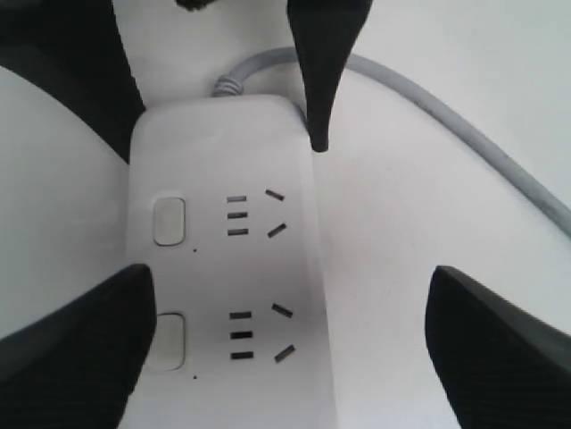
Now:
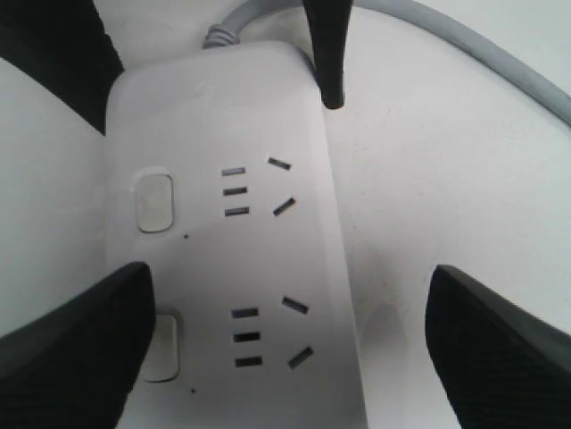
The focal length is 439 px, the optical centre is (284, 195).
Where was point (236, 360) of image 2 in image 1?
[232, 354]
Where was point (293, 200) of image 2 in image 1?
[284, 225]
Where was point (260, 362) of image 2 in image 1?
[251, 356]
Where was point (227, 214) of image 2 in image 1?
[229, 233]
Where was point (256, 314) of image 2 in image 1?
[250, 316]
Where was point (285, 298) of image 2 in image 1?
[274, 305]
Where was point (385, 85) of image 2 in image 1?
[363, 135]
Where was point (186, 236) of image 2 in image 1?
[194, 250]
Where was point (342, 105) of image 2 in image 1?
[326, 149]
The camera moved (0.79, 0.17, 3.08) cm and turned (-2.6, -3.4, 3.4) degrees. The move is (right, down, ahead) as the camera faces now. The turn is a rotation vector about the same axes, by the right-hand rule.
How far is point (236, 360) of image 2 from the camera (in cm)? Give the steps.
Match in image 1: (232, 354)
Lens distortion: small
Corrected for the turn = (232, 354) rotated by (2.6, 3.4, -3.4) degrees = (268, 333)
Shift in x = 268 - 236 = 32 px
Pixels from centre = 268 - 284 = -16 px
Depth = (focal length × move right - pixels from centre × move ahead) / shift = (439 × 0.79 - (-16) × 3.08) / 32 = (346.81 - (-49.28)) / 32 = 396.09 / 32 = 12.4 cm
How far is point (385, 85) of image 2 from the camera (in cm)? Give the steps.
Match in image 1: (363, 135)
Lens distortion: small
Corrected for the turn = (363, 135) rotated by (2.6, 3.4, -3.4) degrees = (387, 108)
Shift in y = 108 - 85 = 23 px
Pixels from centre = 108 - 195 = -87 px
Depth = (focal length × move down - pixels from centre × move ahead) / shift = (439 × 0.17 - (-87) × 3.08) / 23 = (74.63 - (-267.96)) / 23 = 342.59 / 23 = 14.9 cm
